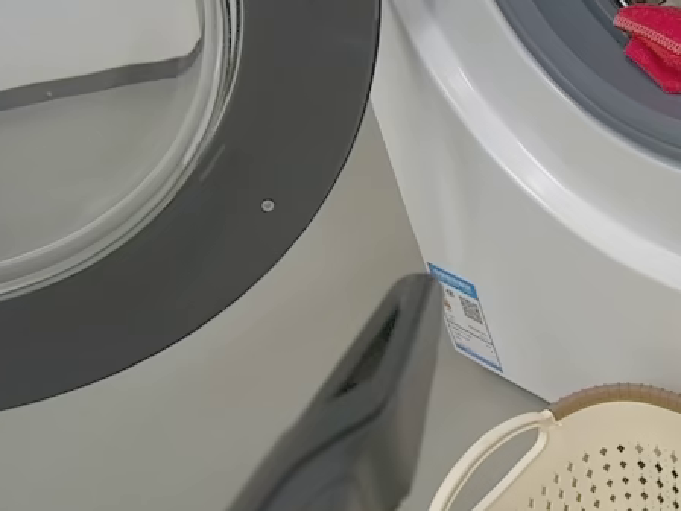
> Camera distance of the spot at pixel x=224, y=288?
Roughly 51.9 centimetres
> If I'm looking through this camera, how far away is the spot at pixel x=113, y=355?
Roughly 51.5 centimetres
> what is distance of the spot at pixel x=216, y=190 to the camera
Roughly 48.8 centimetres
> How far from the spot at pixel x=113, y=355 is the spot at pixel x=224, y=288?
Roughly 7.4 centimetres
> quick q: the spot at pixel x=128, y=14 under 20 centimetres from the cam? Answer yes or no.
No
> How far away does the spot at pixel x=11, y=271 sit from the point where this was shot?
Roughly 47.8 centimetres
